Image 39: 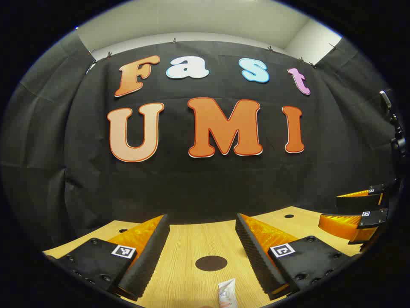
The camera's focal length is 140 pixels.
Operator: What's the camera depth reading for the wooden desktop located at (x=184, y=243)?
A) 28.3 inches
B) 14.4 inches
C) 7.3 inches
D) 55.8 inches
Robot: B
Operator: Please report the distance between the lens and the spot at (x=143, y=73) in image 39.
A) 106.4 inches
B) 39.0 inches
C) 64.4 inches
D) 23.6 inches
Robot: D
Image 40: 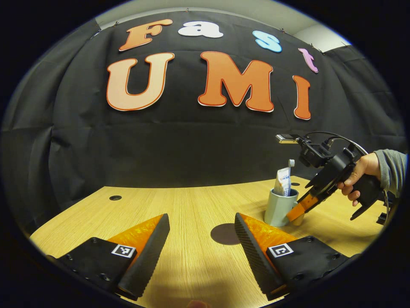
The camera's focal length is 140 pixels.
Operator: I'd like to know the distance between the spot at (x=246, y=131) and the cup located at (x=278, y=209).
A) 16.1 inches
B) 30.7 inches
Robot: A
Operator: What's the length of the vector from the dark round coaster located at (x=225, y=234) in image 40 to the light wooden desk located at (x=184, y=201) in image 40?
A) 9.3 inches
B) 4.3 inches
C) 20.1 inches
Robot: A
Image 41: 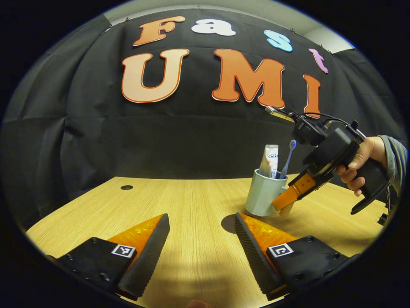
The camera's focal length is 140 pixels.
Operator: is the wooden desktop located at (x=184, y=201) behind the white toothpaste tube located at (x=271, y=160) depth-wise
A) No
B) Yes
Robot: B
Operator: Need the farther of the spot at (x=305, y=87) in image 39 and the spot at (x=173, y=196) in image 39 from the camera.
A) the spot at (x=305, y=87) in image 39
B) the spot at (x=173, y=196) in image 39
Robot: A
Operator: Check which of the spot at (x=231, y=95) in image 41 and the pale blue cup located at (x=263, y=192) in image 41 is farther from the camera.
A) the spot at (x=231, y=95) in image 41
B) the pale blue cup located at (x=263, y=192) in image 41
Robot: A
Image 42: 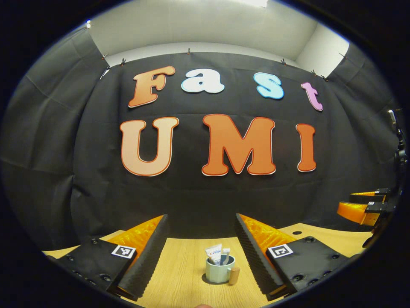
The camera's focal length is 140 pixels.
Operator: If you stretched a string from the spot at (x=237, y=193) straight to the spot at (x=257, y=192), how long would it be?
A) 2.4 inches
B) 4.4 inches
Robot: B
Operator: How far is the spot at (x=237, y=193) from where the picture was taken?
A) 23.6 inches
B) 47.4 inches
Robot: A
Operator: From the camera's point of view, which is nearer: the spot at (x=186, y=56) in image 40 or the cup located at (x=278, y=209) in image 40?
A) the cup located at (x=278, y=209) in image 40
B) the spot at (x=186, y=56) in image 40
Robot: A
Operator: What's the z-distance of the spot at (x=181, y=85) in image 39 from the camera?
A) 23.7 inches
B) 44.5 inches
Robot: A
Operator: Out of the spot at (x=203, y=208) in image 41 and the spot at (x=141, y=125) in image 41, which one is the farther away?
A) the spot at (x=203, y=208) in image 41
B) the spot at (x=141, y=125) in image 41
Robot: B
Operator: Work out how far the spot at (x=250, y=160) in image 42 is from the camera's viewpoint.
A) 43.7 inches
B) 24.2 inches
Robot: B
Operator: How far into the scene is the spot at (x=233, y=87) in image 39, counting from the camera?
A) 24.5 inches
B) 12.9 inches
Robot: A
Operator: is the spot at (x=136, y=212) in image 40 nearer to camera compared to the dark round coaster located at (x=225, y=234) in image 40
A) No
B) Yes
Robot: A
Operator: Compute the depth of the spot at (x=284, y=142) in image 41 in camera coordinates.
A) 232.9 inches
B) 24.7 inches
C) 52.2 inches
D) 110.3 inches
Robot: B
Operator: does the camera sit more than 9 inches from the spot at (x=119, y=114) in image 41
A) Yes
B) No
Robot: A
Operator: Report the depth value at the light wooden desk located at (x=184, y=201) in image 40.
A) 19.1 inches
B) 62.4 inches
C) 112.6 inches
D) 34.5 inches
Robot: A
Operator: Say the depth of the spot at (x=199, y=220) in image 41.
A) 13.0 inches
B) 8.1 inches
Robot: A
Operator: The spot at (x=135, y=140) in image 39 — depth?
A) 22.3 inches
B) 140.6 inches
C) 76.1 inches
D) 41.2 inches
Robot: A
